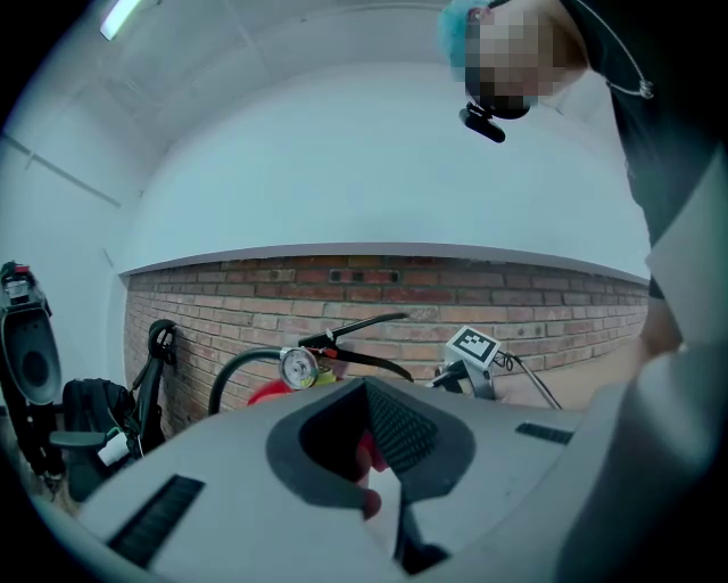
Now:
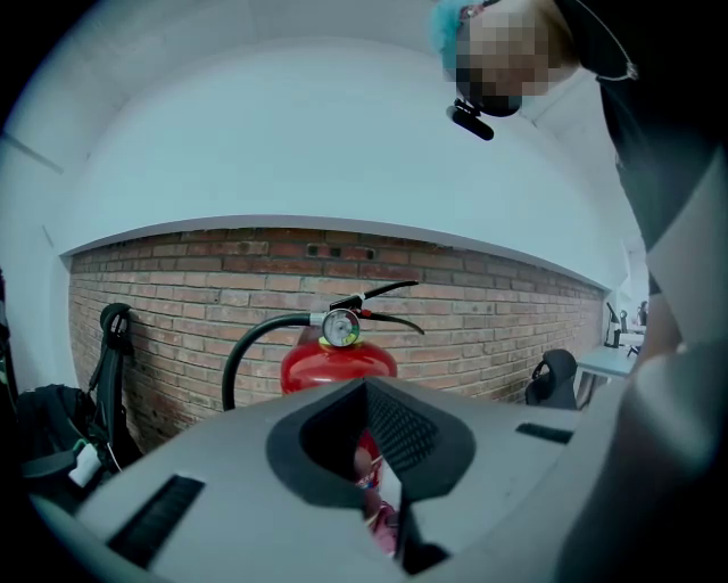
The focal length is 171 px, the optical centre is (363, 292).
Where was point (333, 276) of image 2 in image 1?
[356, 301]
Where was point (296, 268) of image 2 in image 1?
[320, 293]
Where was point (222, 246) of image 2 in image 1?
[255, 274]
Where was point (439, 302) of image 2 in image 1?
[476, 326]
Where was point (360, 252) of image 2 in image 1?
[383, 275]
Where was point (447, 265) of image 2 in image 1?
[484, 283]
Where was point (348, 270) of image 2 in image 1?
[371, 294]
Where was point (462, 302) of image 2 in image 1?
[505, 325]
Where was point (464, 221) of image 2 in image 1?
[496, 229]
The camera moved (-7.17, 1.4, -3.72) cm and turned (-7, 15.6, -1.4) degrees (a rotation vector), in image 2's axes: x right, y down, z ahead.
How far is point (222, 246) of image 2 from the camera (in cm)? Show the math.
Match in image 1: (255, 274)
Lens distortion: too large to triangulate
Estimated depth ≈ 50.6 cm
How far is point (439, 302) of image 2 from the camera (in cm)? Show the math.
Match in image 1: (476, 326)
Lens distortion: too large to triangulate
Estimated depth ≈ 61.6 cm
